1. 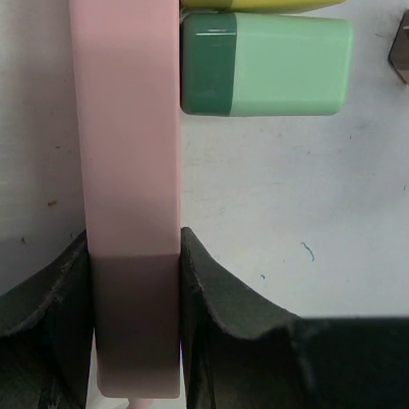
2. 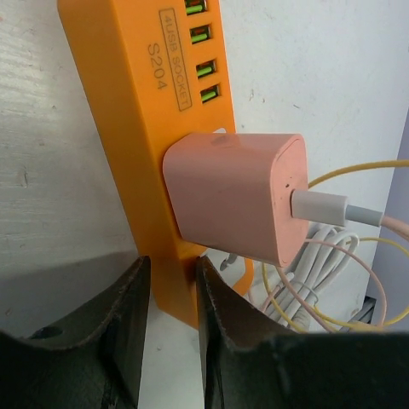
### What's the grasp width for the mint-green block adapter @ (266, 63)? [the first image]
1.0 inches

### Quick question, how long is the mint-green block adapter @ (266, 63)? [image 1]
1.8 inches

